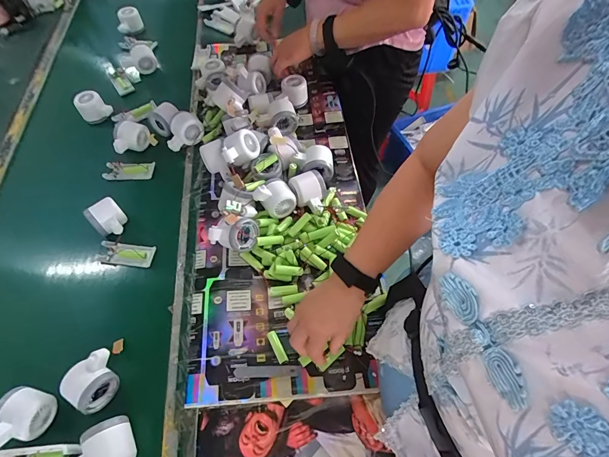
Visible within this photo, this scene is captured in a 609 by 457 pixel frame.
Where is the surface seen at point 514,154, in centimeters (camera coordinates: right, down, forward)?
(13.0, -4.6, 22.1)

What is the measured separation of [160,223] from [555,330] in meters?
0.629

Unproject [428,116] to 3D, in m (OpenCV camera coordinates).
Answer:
(0.524, -0.480, 1.499)

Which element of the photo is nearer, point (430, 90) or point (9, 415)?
point (9, 415)

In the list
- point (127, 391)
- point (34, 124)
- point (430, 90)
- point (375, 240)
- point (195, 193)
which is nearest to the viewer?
point (375, 240)

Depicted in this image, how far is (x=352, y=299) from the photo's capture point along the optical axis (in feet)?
1.429

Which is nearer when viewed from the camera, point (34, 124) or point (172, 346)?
point (172, 346)

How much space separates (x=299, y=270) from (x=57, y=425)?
0.411m

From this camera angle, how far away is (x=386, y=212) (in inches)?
16.64

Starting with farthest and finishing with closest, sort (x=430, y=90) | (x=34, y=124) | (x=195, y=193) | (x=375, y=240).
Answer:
(x=430, y=90), (x=34, y=124), (x=195, y=193), (x=375, y=240)

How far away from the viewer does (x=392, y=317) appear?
0.433 m

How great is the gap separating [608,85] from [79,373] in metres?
0.615

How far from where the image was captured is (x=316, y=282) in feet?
1.863

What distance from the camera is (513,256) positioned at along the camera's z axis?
202 mm

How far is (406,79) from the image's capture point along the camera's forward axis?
0.833 metres

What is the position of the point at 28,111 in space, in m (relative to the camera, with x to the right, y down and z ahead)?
(-0.664, -0.279, 0.796)

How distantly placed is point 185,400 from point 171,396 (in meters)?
0.024

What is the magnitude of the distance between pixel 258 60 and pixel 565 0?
72.1 centimetres

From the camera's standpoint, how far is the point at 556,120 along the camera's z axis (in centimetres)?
20.5

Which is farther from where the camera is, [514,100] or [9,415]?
[9,415]

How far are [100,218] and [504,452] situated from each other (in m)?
0.640

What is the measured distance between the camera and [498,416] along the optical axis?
186 mm

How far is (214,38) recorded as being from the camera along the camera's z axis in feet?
2.987
